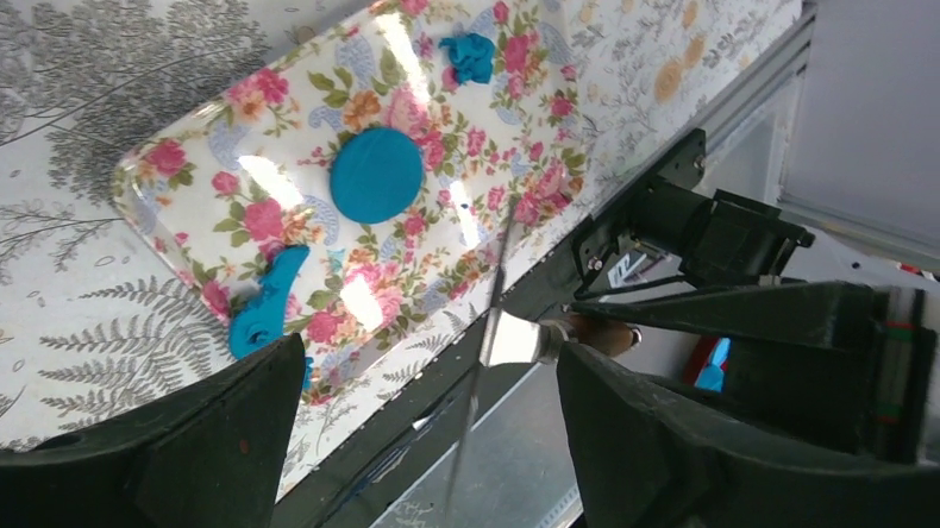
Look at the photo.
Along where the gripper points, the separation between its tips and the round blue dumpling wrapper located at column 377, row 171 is 0.18 metres.
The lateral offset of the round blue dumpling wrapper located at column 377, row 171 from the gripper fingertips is 0.04 metres left.
